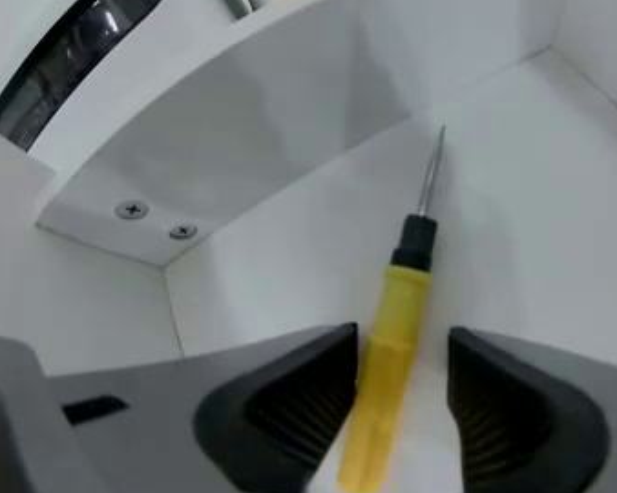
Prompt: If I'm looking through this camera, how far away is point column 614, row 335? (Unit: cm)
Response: 6.8 cm

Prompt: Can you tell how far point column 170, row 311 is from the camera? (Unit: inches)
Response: 6.4 in

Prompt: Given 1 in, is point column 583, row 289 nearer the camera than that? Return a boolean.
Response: False

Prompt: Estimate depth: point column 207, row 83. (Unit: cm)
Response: 8.2 cm

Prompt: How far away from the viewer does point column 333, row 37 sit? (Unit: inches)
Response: 3.0 in

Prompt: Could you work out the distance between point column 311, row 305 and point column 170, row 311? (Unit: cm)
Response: 8.9 cm

